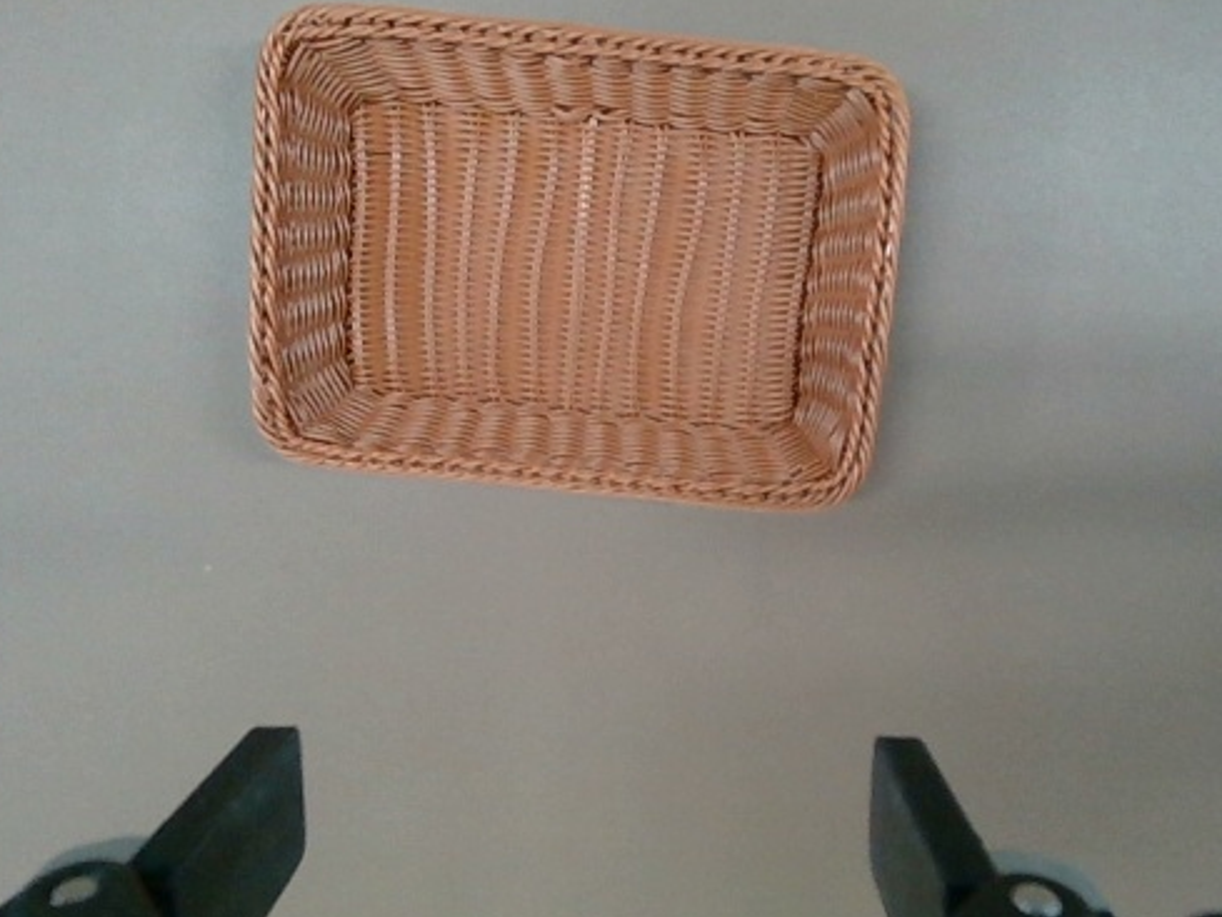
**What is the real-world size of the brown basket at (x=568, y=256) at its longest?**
about 34.2cm

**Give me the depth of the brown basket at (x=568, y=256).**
about 57.2cm

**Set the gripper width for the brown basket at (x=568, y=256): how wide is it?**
about 24.4cm

